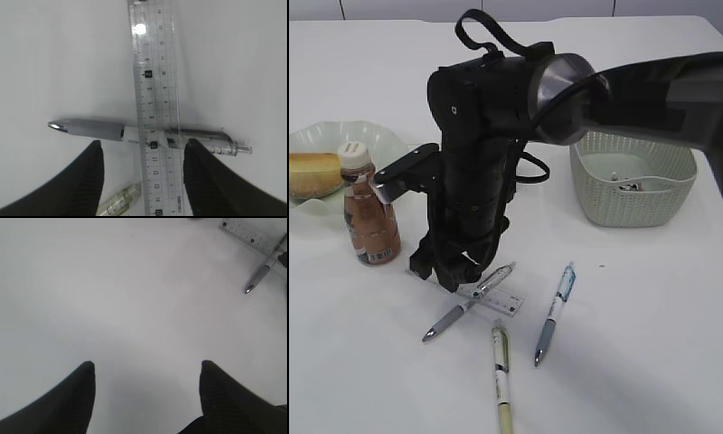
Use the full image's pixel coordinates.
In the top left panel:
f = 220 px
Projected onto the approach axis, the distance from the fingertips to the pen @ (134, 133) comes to 0.035 meters.
